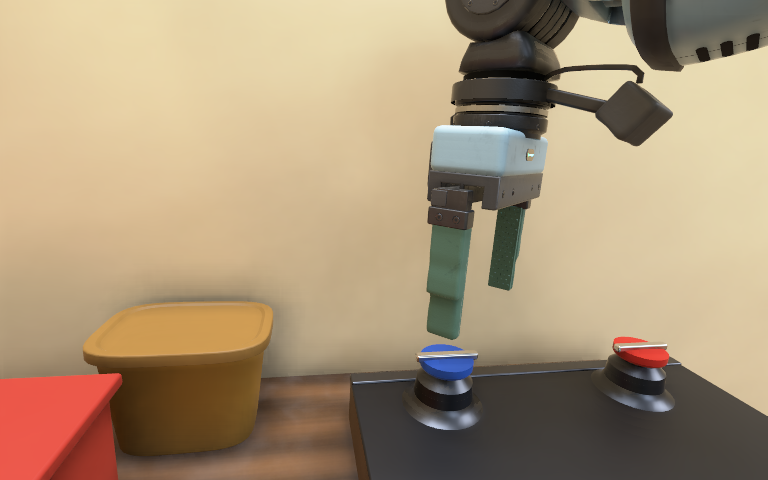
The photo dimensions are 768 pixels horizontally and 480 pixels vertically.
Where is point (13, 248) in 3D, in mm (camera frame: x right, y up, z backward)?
(-311, -7, -327)

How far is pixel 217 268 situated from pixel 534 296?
33.6cm

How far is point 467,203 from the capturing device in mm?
225

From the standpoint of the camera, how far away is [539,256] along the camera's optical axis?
428mm

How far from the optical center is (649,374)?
12.92 inches

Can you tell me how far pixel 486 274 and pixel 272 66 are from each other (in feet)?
0.953

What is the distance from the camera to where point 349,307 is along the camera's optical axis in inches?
15.70

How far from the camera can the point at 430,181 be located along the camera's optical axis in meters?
0.249

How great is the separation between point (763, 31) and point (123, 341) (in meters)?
0.410

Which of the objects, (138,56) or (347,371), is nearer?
(138,56)

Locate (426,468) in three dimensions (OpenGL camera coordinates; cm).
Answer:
(2.7, -14.6, -24.8)

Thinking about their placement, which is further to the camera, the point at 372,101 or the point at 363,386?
the point at 372,101

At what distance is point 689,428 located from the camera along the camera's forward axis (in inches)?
11.91

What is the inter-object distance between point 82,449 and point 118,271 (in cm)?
18.9

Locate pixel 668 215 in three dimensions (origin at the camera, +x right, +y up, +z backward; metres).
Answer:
(0.327, 0.028, -0.448)

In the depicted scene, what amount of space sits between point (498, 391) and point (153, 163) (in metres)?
0.354

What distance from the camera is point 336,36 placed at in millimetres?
336

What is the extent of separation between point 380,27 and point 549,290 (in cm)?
32.5

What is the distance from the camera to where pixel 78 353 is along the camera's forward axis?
358 mm

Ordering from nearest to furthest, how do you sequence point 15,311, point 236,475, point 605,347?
point 236,475
point 15,311
point 605,347

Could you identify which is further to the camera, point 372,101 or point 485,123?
point 372,101

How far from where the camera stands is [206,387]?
11.14 inches

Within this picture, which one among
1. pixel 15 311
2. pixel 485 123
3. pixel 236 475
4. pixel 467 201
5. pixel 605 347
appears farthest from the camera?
pixel 605 347
